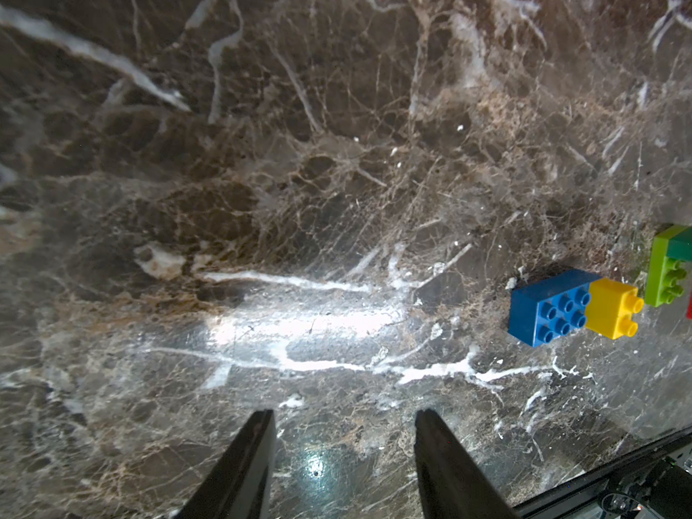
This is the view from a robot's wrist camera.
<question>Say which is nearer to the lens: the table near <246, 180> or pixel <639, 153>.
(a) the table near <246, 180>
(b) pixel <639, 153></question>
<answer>a</answer>
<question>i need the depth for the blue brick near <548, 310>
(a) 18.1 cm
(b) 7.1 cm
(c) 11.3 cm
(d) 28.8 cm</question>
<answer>a</answer>
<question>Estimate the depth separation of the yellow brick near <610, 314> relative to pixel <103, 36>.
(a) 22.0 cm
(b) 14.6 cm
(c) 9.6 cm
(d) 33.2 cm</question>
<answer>c</answer>
